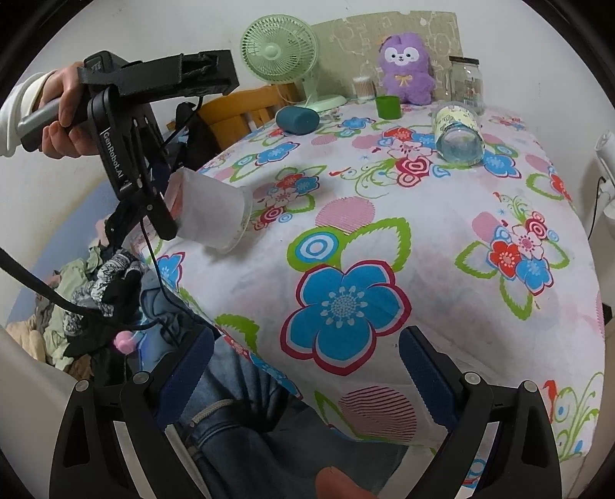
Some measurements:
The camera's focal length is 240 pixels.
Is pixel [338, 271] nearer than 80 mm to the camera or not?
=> Nope
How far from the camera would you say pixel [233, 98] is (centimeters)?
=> 78.7 cm
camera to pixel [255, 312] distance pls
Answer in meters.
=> 0.182 m
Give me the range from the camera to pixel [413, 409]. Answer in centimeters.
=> 10.4 cm
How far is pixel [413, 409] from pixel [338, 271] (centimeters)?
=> 11.7 cm
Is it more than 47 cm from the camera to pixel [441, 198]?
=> Nope
